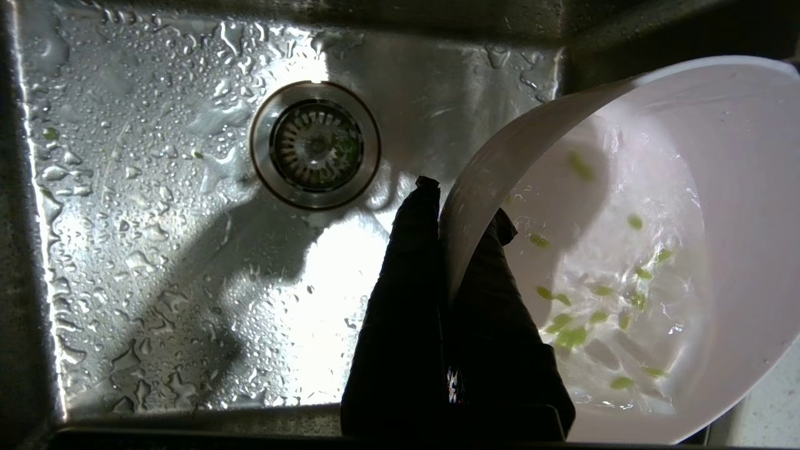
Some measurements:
To fit around the drain seen at <315, 147>, the fingers should spread 4.8 inches.
The drain seen at <315, 147> lies at roughly 15.7 inches from the camera.
